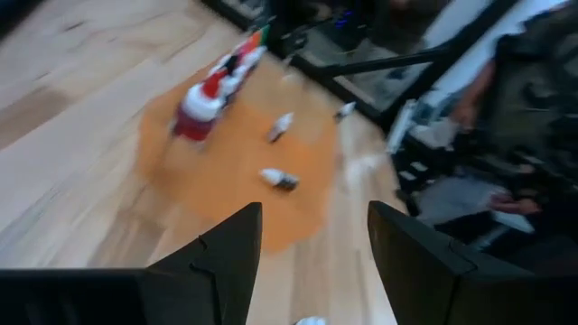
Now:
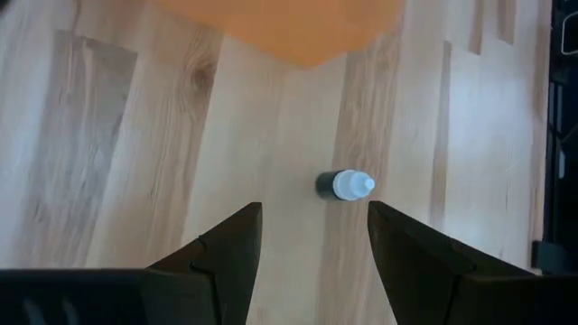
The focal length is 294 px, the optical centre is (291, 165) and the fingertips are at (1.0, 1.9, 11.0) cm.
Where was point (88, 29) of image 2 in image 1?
[139, 210]
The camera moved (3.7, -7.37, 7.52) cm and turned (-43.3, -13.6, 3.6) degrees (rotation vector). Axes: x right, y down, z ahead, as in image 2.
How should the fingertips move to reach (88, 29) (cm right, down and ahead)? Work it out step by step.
Match in image 1: (139, 210)
Lens distortion: small
Without the rotation = (139, 210) rotated by (43.3, 13.6, -3.6) degrees = (199, -22)
Disparity in x = 199 − 88 = 111 px
Pixels from centre = 199 − 291 = -92 px
Depth = (focal length × move right − pixels from centre × move ahead) / disparity = (294 × 3.7 − (-92) × 7.52) / 111 = (1087.8 − (-691.84)) / 111 = 1779.64 / 111 = 16.0 cm
Right of the camera ≈ -11.2 cm
Down from the camera ≈ -7.5 cm
From the fingertips = (right, down, depth) − fingertips = (-11.2, -7.5, 16.0) − (1.0, 1.9, 11.0) = (-12.2, -9.4, 5.0) cm
Between the fingers? no
